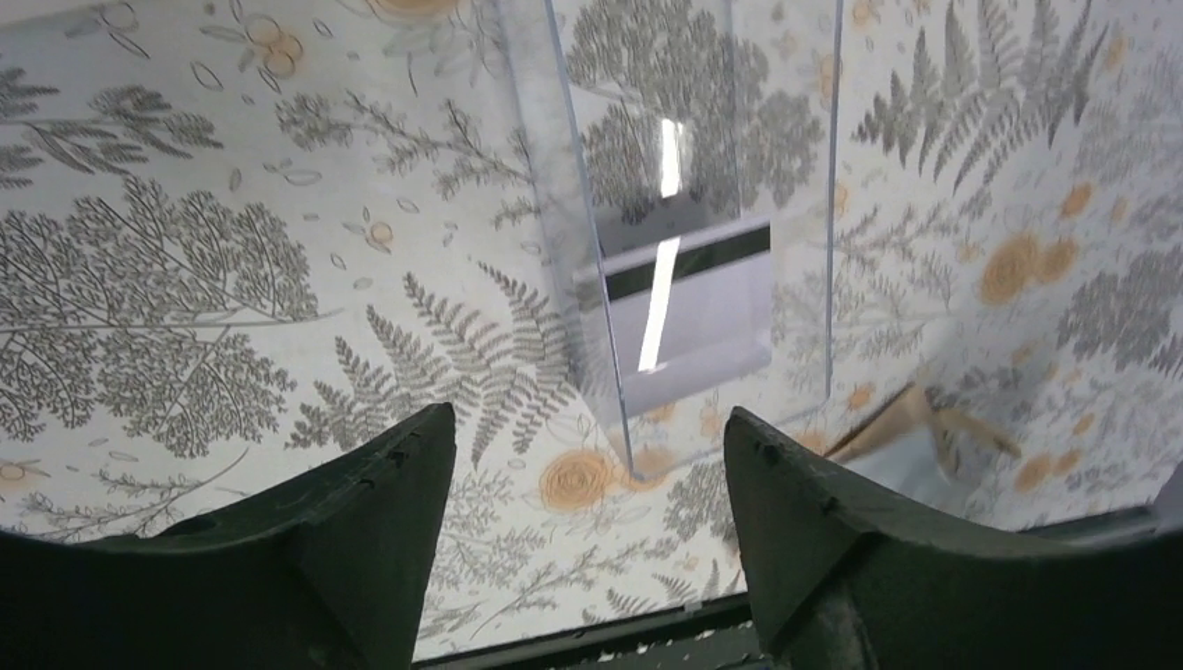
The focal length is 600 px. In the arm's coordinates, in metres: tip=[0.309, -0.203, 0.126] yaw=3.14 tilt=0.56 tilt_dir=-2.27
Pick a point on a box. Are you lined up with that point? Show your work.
Box: pixel (684, 152)
Spot straight below the gripper: (484, 272)
Gap right in the image: about 0.088 m
Gap up in the image: about 0.043 m
Image right, in the arm's axes = (cos(yaw), sin(yaw)) = (cos(3.14), sin(3.14)) = (-1.000, 0.002)
Image up, in the arm's axes = (-sin(yaw), cos(yaw)) = (-0.002, -1.000)
Move = gap right * image right + gap up * image up = 0.088 * (-1.000, 0.002) + 0.043 * (-0.002, -1.000) = (-0.088, -0.043) m
Goal = tip + move = (0.309, -0.203) + (-0.088, -0.043) = (0.221, -0.246) m
Length of the move = sqrt((-0.088)^2 + (-0.043)^2) = 0.098 m
Lined up (within 0.02 m)? 0.098 >= 0.02, so no
